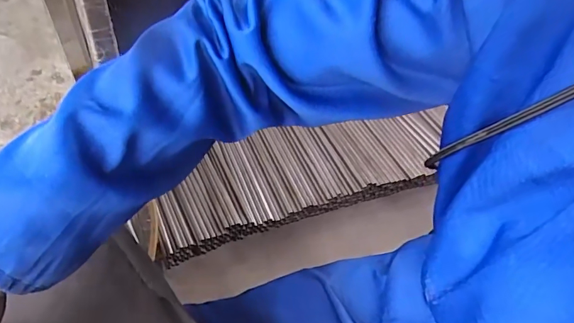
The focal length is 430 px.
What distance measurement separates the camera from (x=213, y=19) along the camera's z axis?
0.302m

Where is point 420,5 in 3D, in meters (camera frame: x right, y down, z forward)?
(0.072, -0.088, 0.260)

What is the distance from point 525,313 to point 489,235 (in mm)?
49

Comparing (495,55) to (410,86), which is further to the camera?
(410,86)

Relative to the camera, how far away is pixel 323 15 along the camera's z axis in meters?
0.283

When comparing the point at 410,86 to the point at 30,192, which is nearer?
the point at 30,192

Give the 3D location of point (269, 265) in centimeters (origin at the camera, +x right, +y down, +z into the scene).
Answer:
(-5.8, 28.8, 122.5)

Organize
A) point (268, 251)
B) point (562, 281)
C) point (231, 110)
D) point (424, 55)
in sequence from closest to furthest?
1. point (562, 281)
2. point (424, 55)
3. point (231, 110)
4. point (268, 251)

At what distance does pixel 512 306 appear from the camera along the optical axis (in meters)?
0.264

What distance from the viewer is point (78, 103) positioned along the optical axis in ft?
0.883

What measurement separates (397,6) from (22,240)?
266 millimetres

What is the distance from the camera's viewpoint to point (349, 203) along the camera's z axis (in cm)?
118.1

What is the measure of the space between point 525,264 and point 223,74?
21.0 centimetres

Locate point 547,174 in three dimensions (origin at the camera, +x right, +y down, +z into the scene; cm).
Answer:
(13.1, 0.6, 25.3)

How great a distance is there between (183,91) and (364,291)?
0.355 meters

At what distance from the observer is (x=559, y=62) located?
225 mm

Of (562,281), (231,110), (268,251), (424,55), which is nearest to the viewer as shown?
(562,281)

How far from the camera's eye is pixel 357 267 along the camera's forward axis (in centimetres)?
59.3

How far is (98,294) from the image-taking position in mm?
358

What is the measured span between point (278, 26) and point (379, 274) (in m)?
0.370

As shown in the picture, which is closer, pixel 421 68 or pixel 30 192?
pixel 30 192

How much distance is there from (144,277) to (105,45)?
1.043 ft

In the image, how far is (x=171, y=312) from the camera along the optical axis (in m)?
0.364
